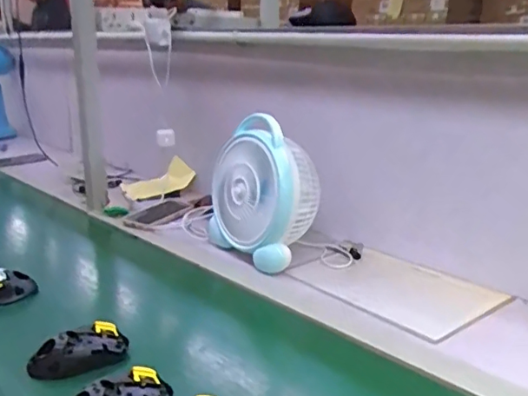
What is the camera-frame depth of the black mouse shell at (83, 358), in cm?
67.2
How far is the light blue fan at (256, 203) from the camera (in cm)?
101.5
